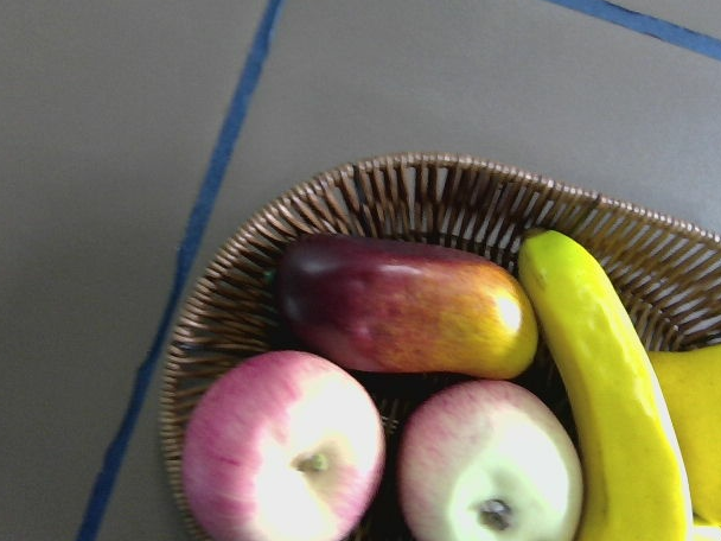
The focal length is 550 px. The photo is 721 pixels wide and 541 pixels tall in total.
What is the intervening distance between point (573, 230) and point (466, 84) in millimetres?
96

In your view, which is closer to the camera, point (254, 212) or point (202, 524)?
point (202, 524)

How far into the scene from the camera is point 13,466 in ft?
0.968

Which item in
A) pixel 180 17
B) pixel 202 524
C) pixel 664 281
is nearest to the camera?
pixel 202 524

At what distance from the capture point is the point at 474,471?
20.6cm

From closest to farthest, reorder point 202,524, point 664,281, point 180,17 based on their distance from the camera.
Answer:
point 202,524, point 664,281, point 180,17

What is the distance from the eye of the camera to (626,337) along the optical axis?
21.5cm

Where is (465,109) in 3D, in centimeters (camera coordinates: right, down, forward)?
(5.5, -8.4, 28.5)

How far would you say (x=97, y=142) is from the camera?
291 millimetres

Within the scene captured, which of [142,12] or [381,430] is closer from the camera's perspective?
[381,430]

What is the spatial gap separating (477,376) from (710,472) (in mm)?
97

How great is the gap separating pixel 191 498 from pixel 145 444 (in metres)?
0.099

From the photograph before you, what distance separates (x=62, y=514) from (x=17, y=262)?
0.449 feet

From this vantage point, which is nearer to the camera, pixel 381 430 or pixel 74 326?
pixel 381 430

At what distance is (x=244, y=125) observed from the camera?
28.9 cm

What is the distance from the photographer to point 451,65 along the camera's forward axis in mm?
285

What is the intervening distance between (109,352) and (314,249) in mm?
138

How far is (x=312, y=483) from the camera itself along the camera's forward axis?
207 millimetres

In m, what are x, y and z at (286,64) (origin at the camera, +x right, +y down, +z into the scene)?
(-0.039, -0.108, 0.288)

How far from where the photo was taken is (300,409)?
8.07 inches

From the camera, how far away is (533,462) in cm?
20.7

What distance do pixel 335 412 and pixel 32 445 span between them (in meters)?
0.191

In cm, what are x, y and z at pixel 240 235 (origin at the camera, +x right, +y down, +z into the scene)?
(-5.3, -1.5, 24.3)
